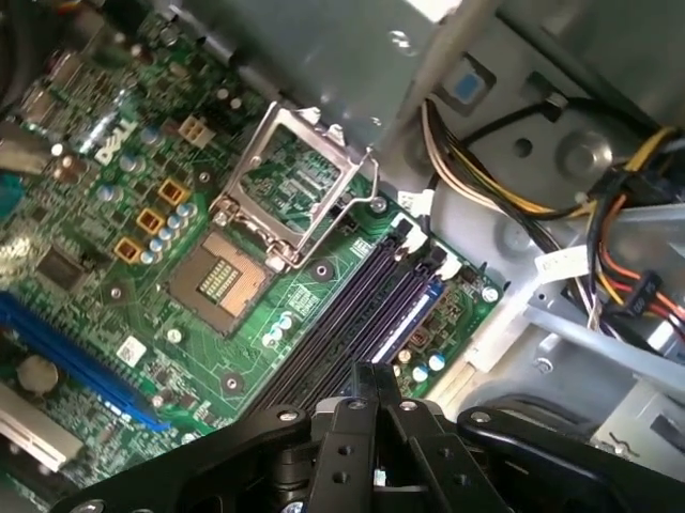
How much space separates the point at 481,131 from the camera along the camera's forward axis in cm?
21.5

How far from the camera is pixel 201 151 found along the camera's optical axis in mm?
210

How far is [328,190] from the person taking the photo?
8.30 inches

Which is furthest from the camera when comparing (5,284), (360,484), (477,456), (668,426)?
(5,284)

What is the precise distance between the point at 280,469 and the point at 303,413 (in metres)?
0.01

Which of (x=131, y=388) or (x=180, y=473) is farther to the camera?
(x=131, y=388)

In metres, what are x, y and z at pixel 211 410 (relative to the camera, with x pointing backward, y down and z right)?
(-0.220, 0.078, -0.069)

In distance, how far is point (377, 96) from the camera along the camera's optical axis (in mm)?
121

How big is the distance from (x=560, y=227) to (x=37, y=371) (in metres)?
0.28

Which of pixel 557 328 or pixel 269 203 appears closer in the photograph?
pixel 557 328

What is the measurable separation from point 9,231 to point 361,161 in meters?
0.18

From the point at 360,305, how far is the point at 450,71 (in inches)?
4.99

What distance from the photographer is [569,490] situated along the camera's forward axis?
0.09 meters

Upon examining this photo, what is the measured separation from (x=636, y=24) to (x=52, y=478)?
0.34m

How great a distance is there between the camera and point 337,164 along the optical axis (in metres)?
0.19

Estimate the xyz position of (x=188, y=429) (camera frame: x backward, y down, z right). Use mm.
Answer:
(-220, 88, -81)

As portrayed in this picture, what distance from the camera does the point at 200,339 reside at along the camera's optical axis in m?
0.22

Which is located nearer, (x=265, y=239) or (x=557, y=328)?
(x=557, y=328)

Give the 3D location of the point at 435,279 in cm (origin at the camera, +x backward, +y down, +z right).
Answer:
(-19.9, 0.8, 4.3)

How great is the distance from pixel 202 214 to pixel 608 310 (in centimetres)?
20.0

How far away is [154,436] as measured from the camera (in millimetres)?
221

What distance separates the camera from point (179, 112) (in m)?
0.21

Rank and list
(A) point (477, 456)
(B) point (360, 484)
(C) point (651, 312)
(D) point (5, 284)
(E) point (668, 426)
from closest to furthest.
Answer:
(B) point (360, 484)
(A) point (477, 456)
(E) point (668, 426)
(C) point (651, 312)
(D) point (5, 284)
